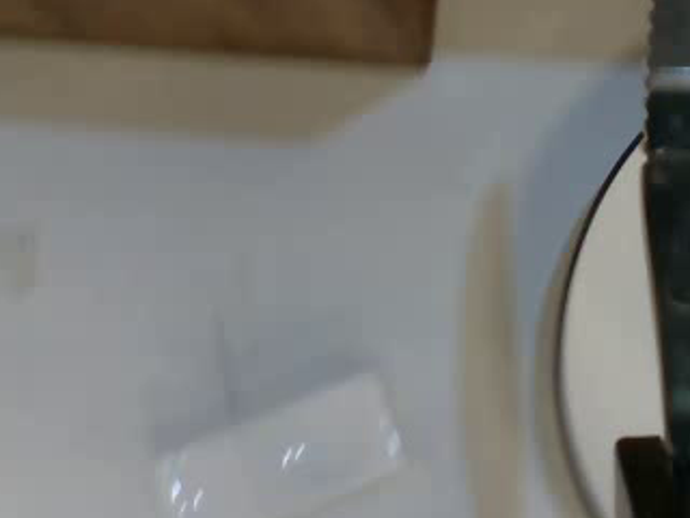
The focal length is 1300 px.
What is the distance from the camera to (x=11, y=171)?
0.425 meters

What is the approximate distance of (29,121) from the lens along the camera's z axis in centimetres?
42.5

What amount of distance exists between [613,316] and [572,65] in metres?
0.080

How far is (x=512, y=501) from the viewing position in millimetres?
380

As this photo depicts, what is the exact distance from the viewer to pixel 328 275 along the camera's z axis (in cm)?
39.9

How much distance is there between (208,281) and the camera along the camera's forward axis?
407 mm

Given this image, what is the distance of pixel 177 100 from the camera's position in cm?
41.5

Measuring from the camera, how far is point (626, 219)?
353mm

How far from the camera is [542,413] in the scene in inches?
14.99

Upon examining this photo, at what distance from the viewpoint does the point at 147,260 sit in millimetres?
412

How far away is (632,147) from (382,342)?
94mm

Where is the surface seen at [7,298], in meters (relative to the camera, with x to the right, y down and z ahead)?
(-0.105, 0.013, 0.421)

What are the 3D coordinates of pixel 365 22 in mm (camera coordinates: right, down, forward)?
(6, -64, 354)

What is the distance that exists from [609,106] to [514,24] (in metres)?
0.038

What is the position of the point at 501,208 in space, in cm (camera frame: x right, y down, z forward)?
(4.7, -1.5, 39.0)

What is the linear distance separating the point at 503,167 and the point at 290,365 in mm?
89

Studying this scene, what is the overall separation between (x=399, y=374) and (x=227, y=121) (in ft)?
0.314

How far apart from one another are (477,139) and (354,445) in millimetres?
100
